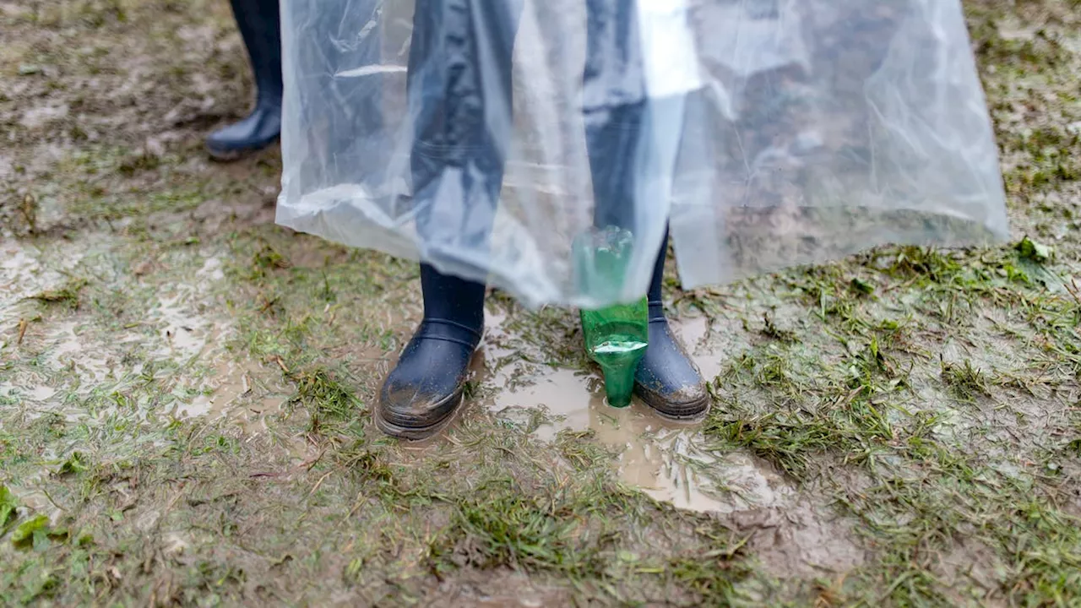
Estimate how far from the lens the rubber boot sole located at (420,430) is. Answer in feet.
4.5 feet
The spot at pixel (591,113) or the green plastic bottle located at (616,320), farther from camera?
the green plastic bottle located at (616,320)
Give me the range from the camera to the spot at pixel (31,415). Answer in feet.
4.6 feet
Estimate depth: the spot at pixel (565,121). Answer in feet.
3.8 feet
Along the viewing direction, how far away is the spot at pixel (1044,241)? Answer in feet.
5.4 feet
